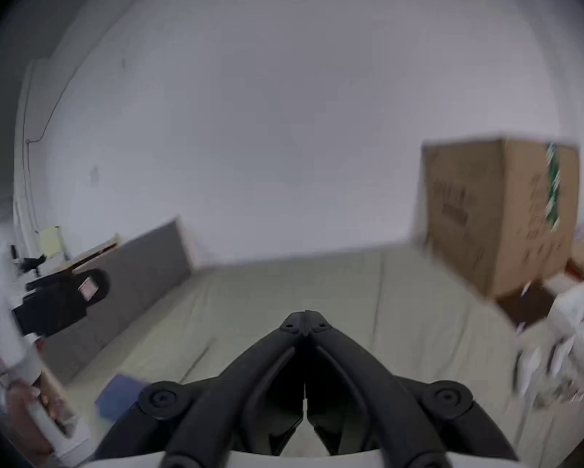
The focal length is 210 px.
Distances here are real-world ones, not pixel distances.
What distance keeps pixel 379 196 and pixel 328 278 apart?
1.641 feet

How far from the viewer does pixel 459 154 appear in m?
0.531

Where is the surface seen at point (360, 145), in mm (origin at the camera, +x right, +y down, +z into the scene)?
(336, -442, 924)

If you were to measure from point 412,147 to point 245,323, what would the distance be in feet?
3.623

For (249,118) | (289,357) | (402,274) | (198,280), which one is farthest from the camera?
(198,280)

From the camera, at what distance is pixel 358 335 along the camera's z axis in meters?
0.527

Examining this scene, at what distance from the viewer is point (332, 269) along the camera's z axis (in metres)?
0.949

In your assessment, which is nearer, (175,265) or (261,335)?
(261,335)

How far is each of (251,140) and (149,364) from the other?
1.118 meters

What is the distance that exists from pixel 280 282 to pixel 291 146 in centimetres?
67.4

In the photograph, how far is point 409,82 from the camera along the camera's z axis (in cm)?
74.3

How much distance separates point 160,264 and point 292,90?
120.3 cm

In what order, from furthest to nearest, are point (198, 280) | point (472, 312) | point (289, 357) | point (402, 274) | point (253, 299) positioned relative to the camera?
point (198, 280) → point (253, 299) → point (402, 274) → point (472, 312) → point (289, 357)

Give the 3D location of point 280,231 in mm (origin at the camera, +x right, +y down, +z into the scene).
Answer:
(-68, -14, 1158)

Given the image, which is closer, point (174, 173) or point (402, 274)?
point (402, 274)

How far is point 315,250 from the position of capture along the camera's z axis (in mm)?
1152

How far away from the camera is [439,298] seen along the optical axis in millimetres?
548

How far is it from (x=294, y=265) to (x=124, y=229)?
4.932ft

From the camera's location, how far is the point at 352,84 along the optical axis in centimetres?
81.6

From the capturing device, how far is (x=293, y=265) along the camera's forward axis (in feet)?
3.542

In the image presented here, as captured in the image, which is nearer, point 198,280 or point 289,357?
point 289,357

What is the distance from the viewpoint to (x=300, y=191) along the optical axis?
3.489ft

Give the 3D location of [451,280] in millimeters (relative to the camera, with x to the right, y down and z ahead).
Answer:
(595, 178, 607)
